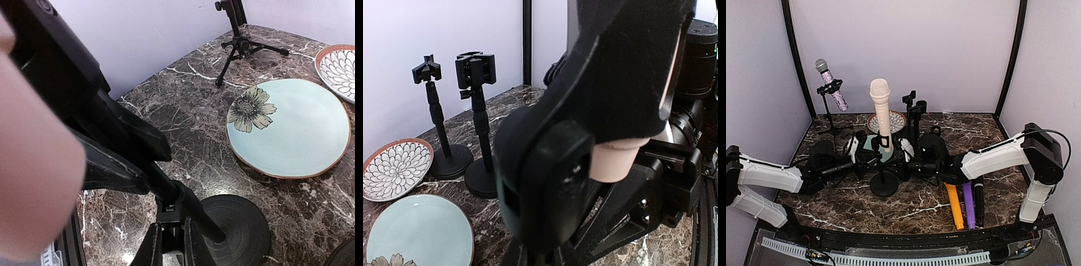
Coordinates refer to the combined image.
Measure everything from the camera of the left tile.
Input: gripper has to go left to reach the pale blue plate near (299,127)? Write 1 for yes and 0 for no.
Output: 0
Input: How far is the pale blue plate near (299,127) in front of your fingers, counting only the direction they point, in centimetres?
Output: Estimated 15.9 cm.
